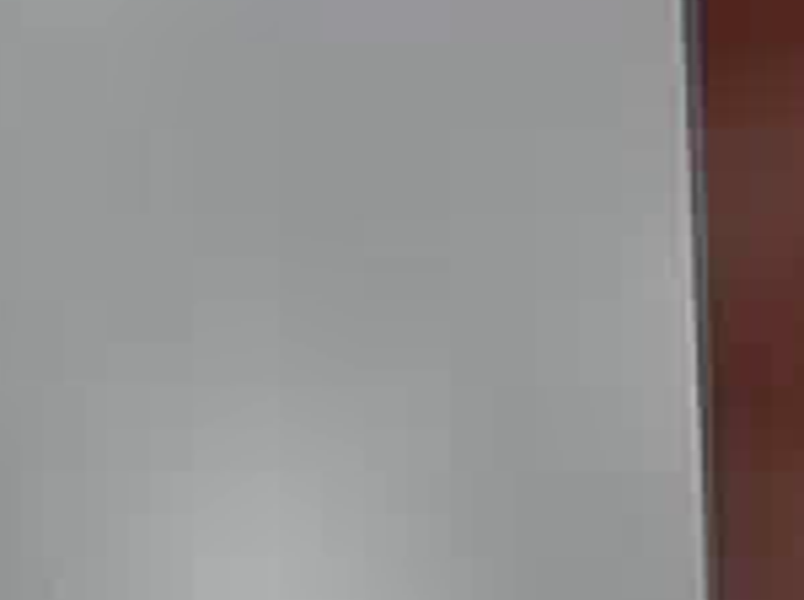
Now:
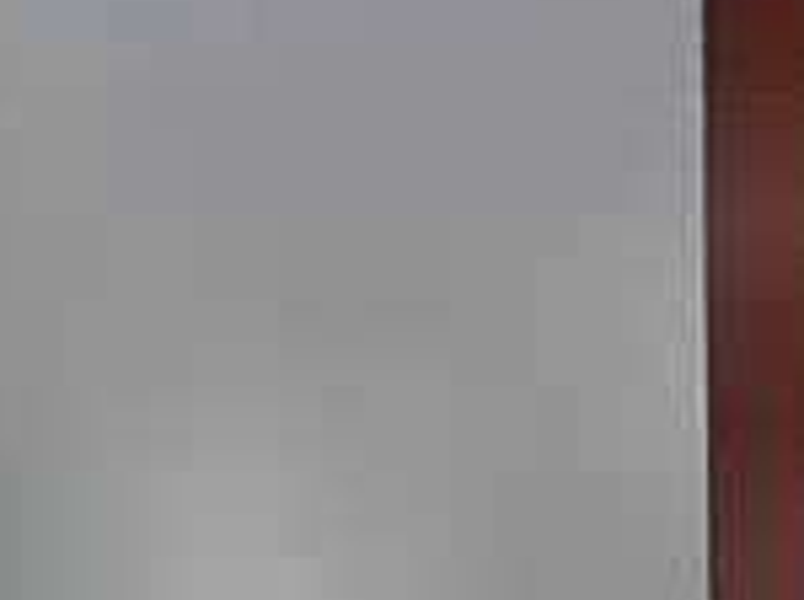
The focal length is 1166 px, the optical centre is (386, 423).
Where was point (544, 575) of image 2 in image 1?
[522, 532]
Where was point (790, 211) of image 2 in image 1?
[791, 182]
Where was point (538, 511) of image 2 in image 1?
[514, 465]
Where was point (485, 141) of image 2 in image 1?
[443, 75]
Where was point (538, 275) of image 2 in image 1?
[506, 217]
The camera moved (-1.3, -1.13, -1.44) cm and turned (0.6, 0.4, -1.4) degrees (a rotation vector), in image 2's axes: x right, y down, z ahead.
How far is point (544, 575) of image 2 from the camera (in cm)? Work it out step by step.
Match in image 1: (522, 532)
Lens distortion: small
With the camera's turn undone = (522, 532) rotated by (-0.6, -0.4, 1.4) degrees = (511, 547)
Shift in x = 511 - 544 = -33 px
Pixels from centre = 511 - 386 = 125 px
Depth = (focal length * move right - pixels from centre * move ahead) / shift = (1166 * (-1.3) - 125 * (-1.44)) / (-33) = (-1515.8 - (-180)) / (-33) = -1335.8 / (-33) = 40.5 cm
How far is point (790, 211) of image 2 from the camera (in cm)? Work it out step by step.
Match in image 1: (791, 182)
Lens distortion: small
With the camera's turn undone = (791, 182) rotated by (-0.6, -0.4, 1.4) degrees = (787, 205)
Shift in y = 205 - 211 = -6 px, too small to triangulate
Depth by eye ~ 239.4 cm
